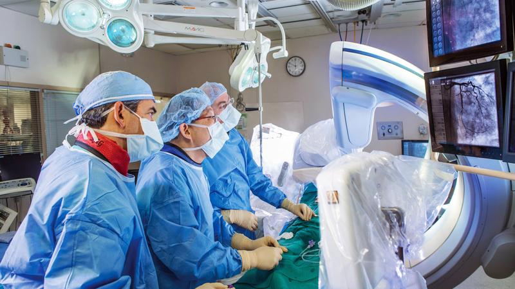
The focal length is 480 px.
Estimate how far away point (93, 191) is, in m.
1.314
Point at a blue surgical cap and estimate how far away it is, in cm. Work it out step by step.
Pixel: (112, 90)
Endpoints: (75, 99), (147, 83)
Size in pixels = √((147 - 75)² + (99 - 83)²) = 74 px
Physical size ≈ 23.0 cm
Distance = focal length · physical size / size in pixels = 480 · 23.0 / 74 = 149.2 cm
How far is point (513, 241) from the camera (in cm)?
146.7
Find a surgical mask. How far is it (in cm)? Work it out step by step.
Pixel: (139, 140)
Endpoints: (102, 115), (160, 148)
Size in pixels = √((160 - 102)² + (148 - 115)²) = 67 px
Physical size ≈ 21.6 cm
Distance = focal length · physical size / size in pixels = 480 · 21.6 / 67 = 154.7 cm
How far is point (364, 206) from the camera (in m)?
1.170
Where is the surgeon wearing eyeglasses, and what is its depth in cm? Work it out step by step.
Pixel: (240, 172)
Endpoints: (205, 83), (254, 237)
Size in pixels = √((254 - 205)² + (237 - 83)²) = 162 px
Physical size ≈ 78.3 cm
Distance = focal length · physical size / size in pixels = 480 · 78.3 / 162 = 232.0 cm
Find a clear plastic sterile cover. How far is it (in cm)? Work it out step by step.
Pixel: (273, 169)
Endpoints: (275, 237), (276, 126)
Size in pixels = √((276 - 275)² + (237 - 126)²) = 111 px
Physical size ≈ 67.9 cm
Distance = focal length · physical size / size in pixels = 480 · 67.9 / 111 = 293.6 cm
